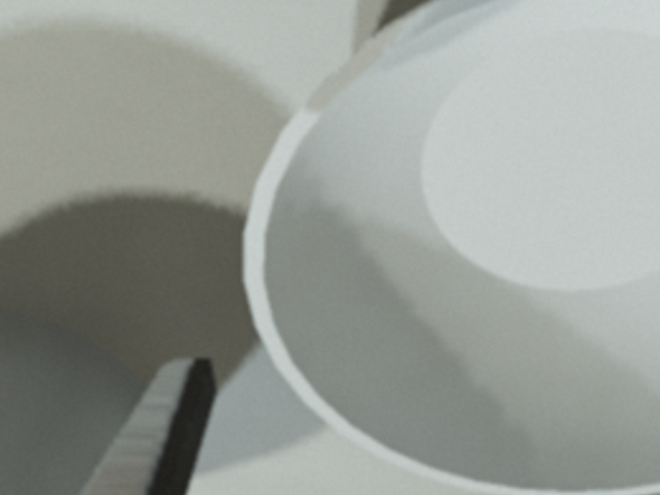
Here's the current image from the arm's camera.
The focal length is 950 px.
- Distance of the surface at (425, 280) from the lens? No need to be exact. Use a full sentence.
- The range from the camera to the surface at (425, 280) is 20 cm.
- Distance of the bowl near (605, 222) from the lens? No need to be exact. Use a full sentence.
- The range from the camera to the bowl near (605, 222) is 19 cm.
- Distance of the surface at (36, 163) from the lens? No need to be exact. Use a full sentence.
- The range from the camera to the surface at (36, 163) is 20 cm.
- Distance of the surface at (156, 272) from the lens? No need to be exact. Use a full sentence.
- The range from the camera to the surface at (156, 272) is 22 cm.
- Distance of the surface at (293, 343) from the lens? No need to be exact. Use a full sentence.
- The range from the camera to the surface at (293, 343) is 18 cm.
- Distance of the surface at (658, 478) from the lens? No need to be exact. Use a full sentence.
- The range from the camera to the surface at (658, 478) is 20 cm.
